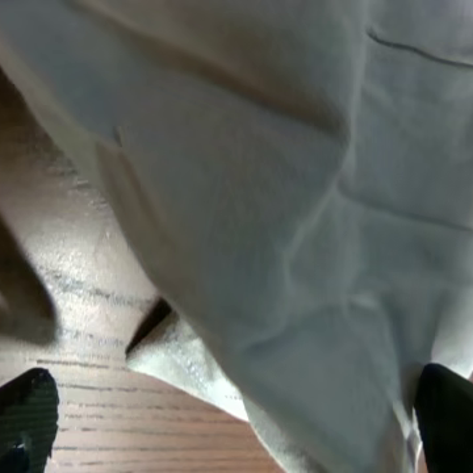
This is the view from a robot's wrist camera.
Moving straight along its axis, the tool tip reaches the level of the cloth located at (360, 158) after 3 centimeters.
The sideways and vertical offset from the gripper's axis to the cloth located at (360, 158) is 3 centimeters to the right and 4 centimeters up.
